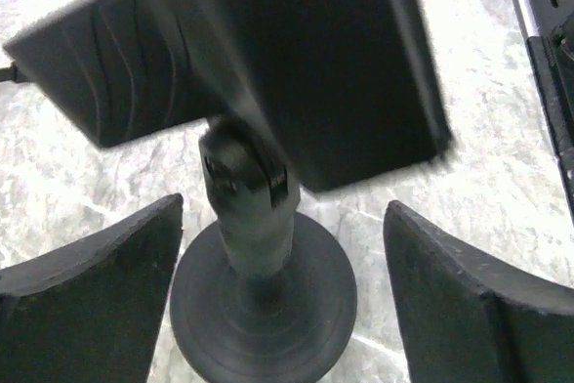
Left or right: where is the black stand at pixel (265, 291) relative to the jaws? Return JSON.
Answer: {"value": "left"}
